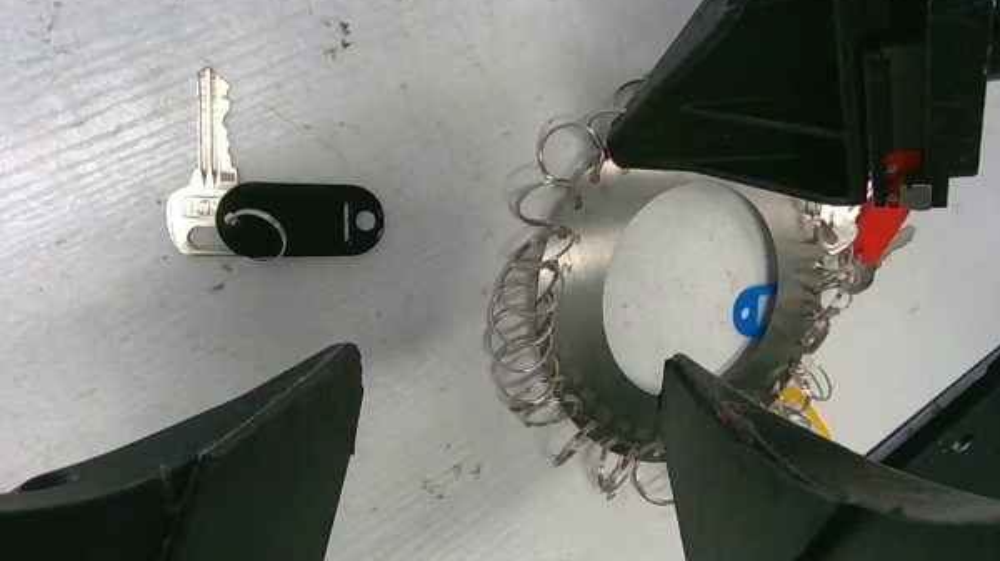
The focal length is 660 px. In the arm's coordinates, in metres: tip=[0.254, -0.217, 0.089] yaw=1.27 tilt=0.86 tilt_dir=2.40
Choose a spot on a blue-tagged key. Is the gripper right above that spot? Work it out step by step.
Blue-tagged key: pixel (754, 305)
Going straight down, the gripper lands at: (417, 312)
Gap right in the image ~ 0.147 m
Gap up in the image ~ -0.007 m
Image right, in the arm's axes = (cos(yaw), sin(yaw)) = (cos(1.27), sin(1.27)) = (0.296, 0.955)
Image up, in the arm's axes = (-sin(yaw), cos(yaw)) = (-0.955, 0.296)
Move = gap right * image right + gap up * image up = 0.147 * (0.296, 0.955) + (-0.007) * (-0.955, 0.296) = (0.050, 0.138) m
New position = tip + move = (0.254, -0.217) + (0.050, 0.138) = (0.304, -0.079) m
Length of the move = sqrt(0.050**2 + 0.138**2) = 0.147 m
Lined up (within 0.02 m)? 0.147 >= 0.02, so no
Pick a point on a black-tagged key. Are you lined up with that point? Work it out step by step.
Black-tagged key: pixel (264, 218)
Going straight down, the gripper lands at: (417, 312)
Gap right in the image ~ -0.046 m
Gap up in the image ~ 0.032 m
Image right, in the arm's axes = (cos(yaw), sin(yaw)) = (cos(1.27), sin(1.27)) = (0.296, 0.955)
Image up, in the arm's axes = (-sin(yaw), cos(yaw)) = (-0.955, 0.296)
Move = gap right * image right + gap up * image up = -0.046 * (0.296, 0.955) + 0.032 * (-0.955, 0.296) = (-0.044, -0.034) m
New position = tip + move = (0.254, -0.217) + (-0.044, -0.034) = (0.210, -0.251) m
Length of the move = sqrt((-0.044)**2 + (-0.034)**2) = 0.056 m
Lined up (within 0.02 m)? 0.056 >= 0.02, so no
